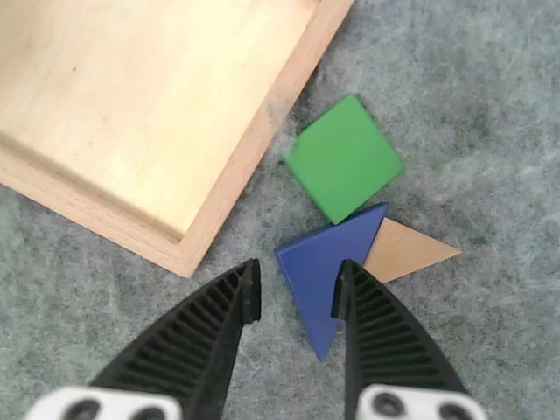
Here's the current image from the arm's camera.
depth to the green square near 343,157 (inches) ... 5.9
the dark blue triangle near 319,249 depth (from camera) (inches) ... 6.0
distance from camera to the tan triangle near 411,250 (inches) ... 6.2
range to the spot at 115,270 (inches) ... 6.0
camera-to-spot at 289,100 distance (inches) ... 5.9
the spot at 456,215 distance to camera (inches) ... 6.5
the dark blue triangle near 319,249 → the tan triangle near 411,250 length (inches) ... 1.5
